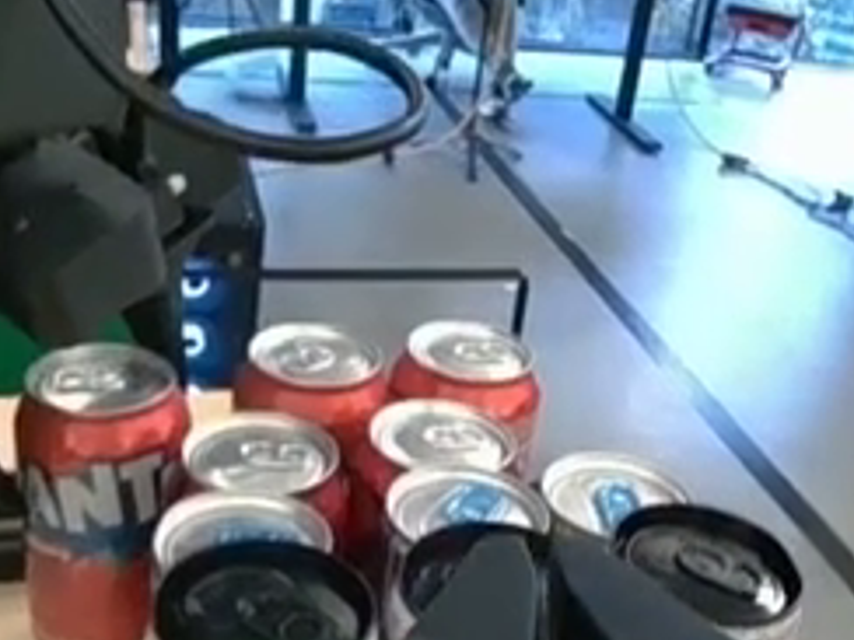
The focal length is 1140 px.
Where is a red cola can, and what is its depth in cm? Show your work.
Pixel: (309, 375)
Opposite edges: (248, 354), (384, 400)
Apparent size = sqrt((384 - 248)^2 + (400 - 354)^2) = 144 px
Actual size: about 5.8 cm
Depth = focal length * actual size / apparent size = 1140 * 5.8 / 144 = 45.9 cm
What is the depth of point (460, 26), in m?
4.426
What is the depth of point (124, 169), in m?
0.373
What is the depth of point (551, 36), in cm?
477.6
